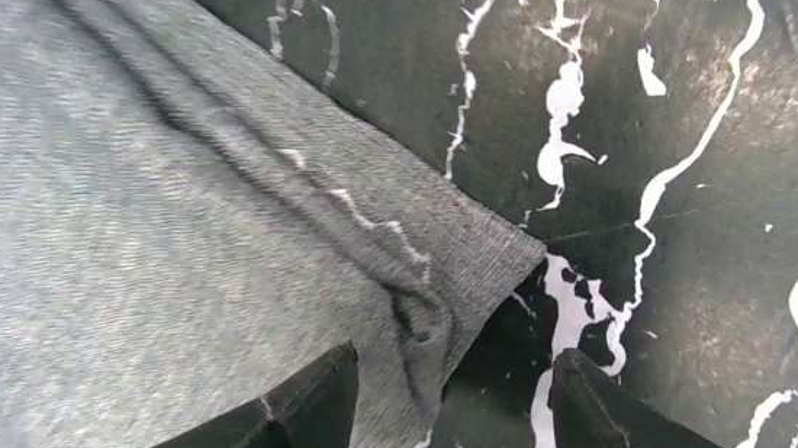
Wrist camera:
Prompt: Along the tool's pointing axis, how far past the tip is the cloth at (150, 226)?
a: 0.05 m
b: 0.03 m
Response: a: 0.05 m

Prompt: Which way is the cloth from the gripper, left or right?
a: right
b: left
Response: b: left

